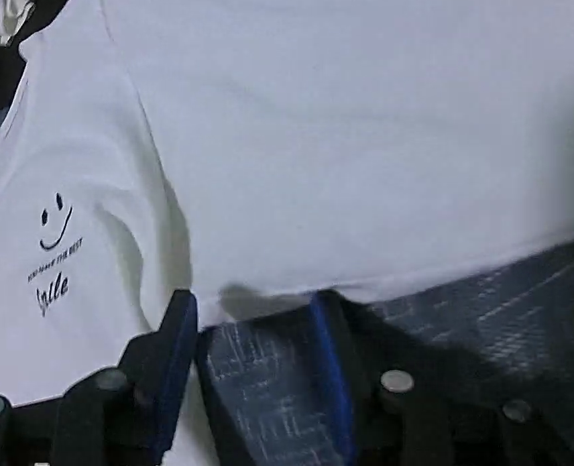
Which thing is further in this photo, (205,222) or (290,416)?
(205,222)

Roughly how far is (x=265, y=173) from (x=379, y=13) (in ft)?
0.219

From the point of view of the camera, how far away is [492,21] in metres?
0.096

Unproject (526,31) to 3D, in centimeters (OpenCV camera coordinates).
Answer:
(6.8, -5.3, 9.0)

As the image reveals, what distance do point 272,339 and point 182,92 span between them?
10.8 centimetres

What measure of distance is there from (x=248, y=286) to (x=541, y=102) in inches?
4.16

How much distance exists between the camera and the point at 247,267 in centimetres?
13.9

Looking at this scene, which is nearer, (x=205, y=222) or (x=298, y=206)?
(x=298, y=206)

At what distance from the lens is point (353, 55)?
0.123 metres

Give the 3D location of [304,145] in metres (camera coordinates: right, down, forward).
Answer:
(0.006, -0.028, 0.131)

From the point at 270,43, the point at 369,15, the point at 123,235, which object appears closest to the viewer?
the point at 369,15

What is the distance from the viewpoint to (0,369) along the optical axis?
0.244m

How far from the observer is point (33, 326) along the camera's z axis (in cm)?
21.3

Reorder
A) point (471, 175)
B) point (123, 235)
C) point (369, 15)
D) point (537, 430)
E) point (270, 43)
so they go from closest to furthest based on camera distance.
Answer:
point (537, 430), point (471, 175), point (369, 15), point (270, 43), point (123, 235)

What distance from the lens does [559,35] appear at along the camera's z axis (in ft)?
0.277

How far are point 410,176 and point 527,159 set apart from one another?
33 mm

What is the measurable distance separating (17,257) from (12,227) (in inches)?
1.26

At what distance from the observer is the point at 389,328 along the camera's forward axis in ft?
0.368

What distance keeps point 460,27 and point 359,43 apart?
0.034 meters

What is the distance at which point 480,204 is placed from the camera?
9.9 cm

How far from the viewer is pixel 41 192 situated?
0.231 m

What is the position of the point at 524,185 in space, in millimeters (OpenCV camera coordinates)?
(60, -11, 92)

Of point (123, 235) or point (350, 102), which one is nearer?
point (350, 102)
